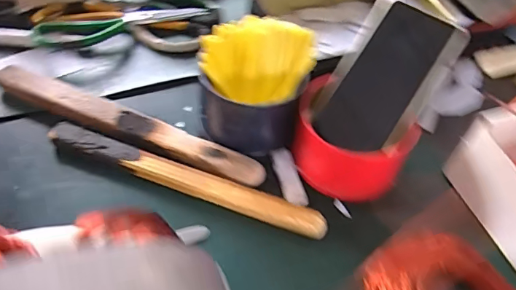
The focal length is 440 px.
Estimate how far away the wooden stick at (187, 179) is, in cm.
40.1
